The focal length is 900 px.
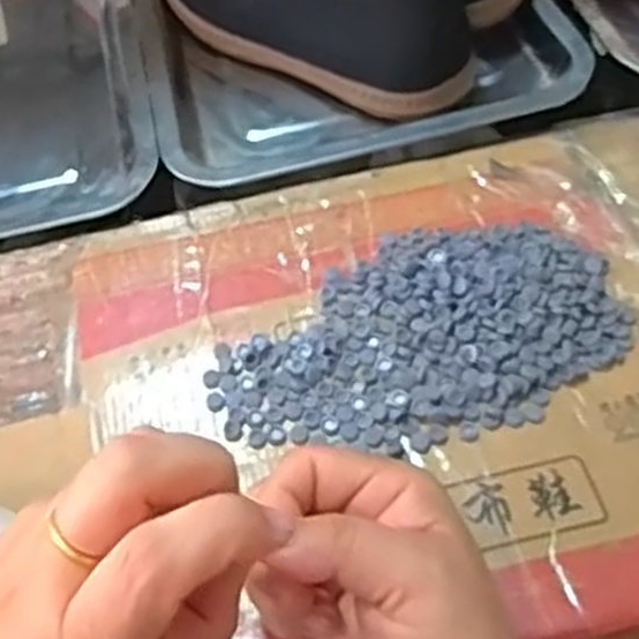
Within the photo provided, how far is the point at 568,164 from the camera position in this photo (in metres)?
0.520

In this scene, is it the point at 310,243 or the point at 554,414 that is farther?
the point at 310,243

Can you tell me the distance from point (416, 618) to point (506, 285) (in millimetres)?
197

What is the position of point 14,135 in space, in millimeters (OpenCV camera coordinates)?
(-201, -121, 575)

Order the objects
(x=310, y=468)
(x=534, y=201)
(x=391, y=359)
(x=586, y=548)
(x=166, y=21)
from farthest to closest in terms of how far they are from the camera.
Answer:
(x=166, y=21) > (x=534, y=201) > (x=391, y=359) > (x=586, y=548) > (x=310, y=468)

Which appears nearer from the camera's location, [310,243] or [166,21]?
[310,243]

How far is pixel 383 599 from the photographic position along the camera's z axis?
309 millimetres

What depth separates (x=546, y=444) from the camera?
429 millimetres

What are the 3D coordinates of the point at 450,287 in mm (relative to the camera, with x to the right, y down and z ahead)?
(66, -17, 462)

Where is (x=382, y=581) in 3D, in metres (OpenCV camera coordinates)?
(0.020, 0.084, 0.309)

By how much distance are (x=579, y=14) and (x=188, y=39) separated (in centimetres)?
26.3

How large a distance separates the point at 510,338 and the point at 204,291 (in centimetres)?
15.9

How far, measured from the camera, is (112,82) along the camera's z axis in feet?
1.907

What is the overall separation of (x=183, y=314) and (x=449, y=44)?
0.226m

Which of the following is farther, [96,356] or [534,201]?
[534,201]

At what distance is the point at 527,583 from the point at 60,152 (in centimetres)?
36.8

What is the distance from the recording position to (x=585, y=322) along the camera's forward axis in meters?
0.456

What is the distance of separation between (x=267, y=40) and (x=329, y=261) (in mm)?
163

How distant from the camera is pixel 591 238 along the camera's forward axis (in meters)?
0.489

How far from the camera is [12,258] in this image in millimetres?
502

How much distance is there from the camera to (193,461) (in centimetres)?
25.1

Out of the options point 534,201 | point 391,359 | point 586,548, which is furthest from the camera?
point 534,201

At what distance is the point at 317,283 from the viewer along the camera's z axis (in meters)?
0.482
